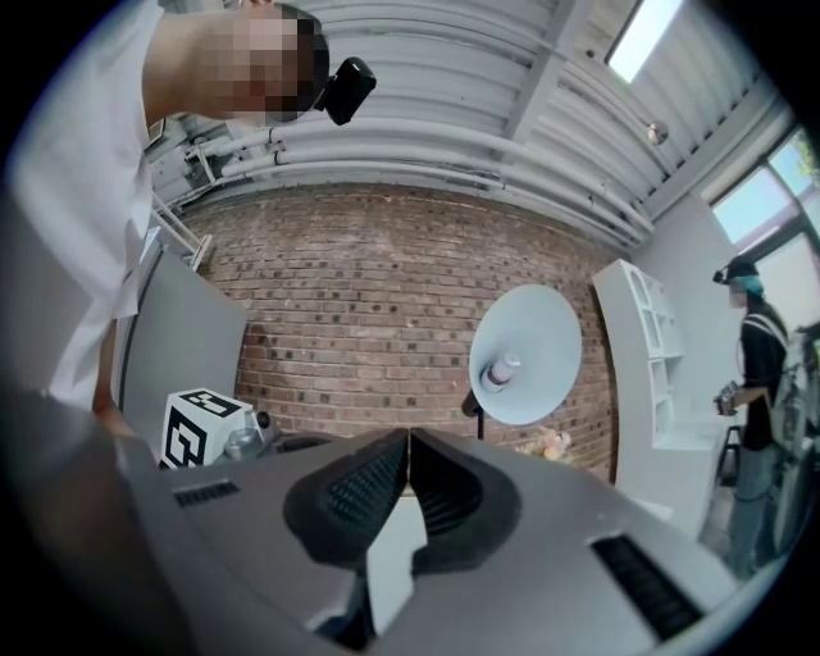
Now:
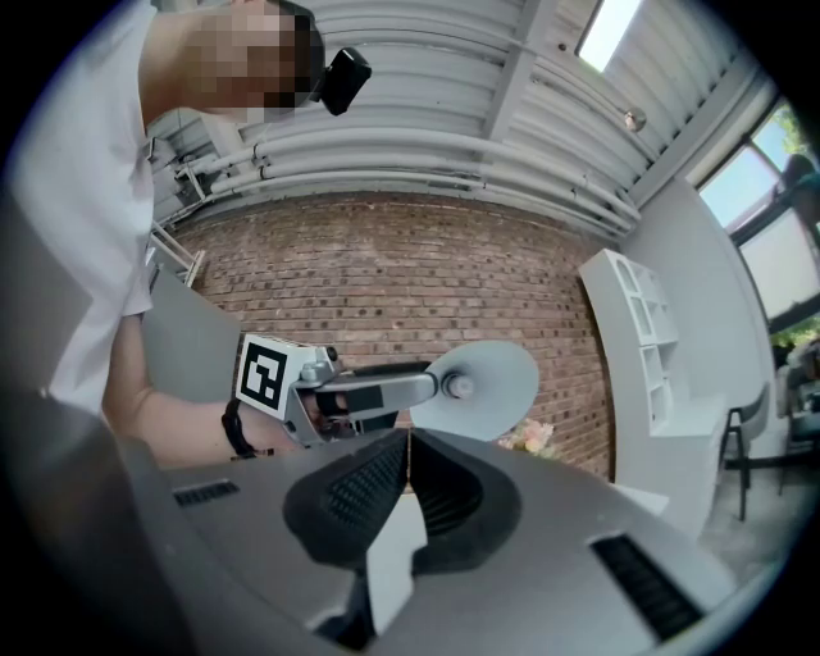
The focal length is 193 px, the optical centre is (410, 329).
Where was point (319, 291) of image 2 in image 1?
[332, 283]
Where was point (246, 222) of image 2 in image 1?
[257, 208]
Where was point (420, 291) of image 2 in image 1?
[437, 289]
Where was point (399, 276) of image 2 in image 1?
[415, 272]
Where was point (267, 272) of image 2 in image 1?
[276, 260]
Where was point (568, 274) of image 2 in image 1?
[581, 282]
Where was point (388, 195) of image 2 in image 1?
[406, 189]
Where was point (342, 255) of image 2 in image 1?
[357, 247]
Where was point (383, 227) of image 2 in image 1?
[400, 221]
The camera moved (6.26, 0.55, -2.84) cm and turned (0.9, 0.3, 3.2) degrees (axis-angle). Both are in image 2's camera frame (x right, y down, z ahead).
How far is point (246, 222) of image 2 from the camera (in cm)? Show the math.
In image 1: (257, 208)
Lens distortion: too large to triangulate
Estimated depth ≈ 104.5 cm
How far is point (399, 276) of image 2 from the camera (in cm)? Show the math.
In image 1: (415, 272)
Lens distortion: small
Without the rotation = (415, 272) rotated by (-0.9, -0.3, -3.2) degrees = (411, 275)
Shift in x = 411 − 399 = 12 px
Pixels from centre = 411 − 410 = 1 px
Depth = (focal length × move right − pixels from centre × move ahead) ÷ shift = (193 × 6.26 − 1 × (-2.84)) ÷ 12 = (1208.18 − (-2.84)) ÷ 12 = 1211.02 ÷ 12 = 100.9 cm
